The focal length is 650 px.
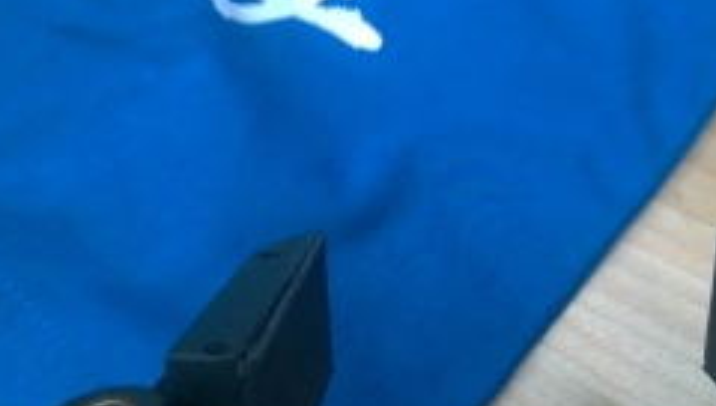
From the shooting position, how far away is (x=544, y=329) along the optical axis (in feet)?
0.396

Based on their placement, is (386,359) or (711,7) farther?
(711,7)

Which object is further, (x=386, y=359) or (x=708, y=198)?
(x=708, y=198)

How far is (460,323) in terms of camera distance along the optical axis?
11.9 cm

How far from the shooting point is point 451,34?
0.166 meters

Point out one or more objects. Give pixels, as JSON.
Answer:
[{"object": "shirt", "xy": [272, 126]}]

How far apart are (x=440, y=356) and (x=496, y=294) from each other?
0.016 metres

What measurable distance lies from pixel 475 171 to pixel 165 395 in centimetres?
8.3

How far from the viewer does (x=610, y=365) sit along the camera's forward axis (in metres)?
0.124

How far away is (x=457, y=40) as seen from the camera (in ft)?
0.541

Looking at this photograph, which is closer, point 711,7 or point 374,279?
point 374,279

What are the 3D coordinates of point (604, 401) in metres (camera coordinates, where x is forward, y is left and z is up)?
(0.120, -0.048, -0.039)

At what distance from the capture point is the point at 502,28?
0.163 meters

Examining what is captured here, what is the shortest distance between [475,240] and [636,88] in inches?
2.35

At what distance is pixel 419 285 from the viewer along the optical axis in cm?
12.4

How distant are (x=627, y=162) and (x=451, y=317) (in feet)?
0.183

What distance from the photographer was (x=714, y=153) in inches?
5.80

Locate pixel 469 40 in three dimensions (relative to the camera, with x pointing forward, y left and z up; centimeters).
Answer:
(16.4, -2.9, 4.1)
